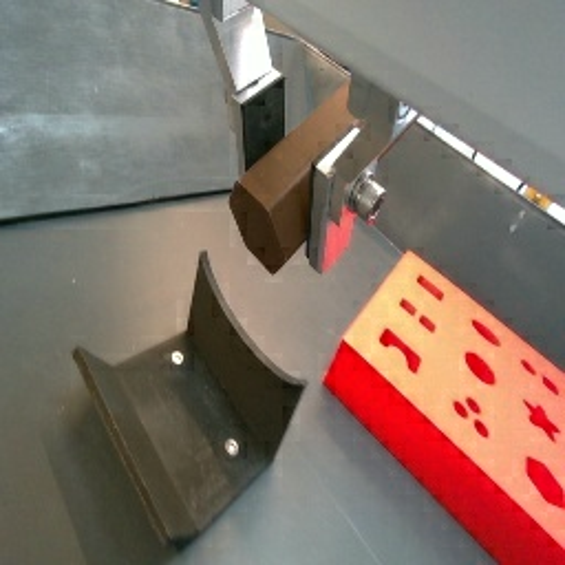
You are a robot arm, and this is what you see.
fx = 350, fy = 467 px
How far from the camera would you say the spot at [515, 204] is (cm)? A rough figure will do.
51 cm

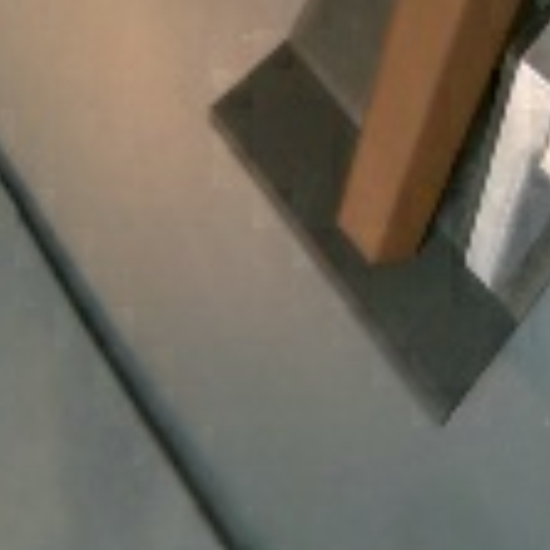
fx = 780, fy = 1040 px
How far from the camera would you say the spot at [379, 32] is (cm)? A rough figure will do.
28 cm

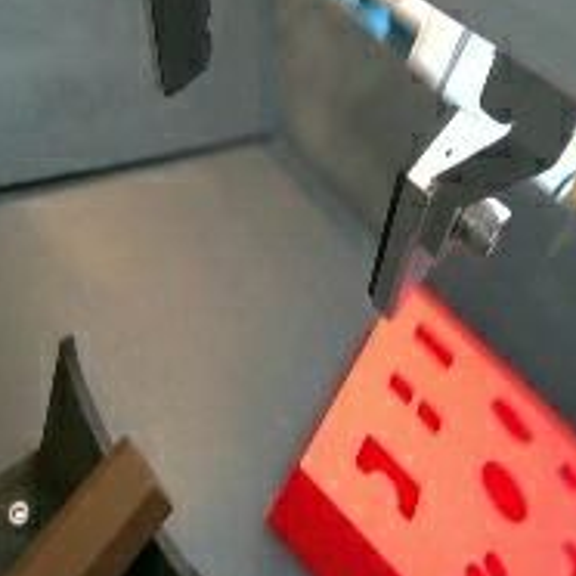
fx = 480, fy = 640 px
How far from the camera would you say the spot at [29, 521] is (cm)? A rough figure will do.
24 cm

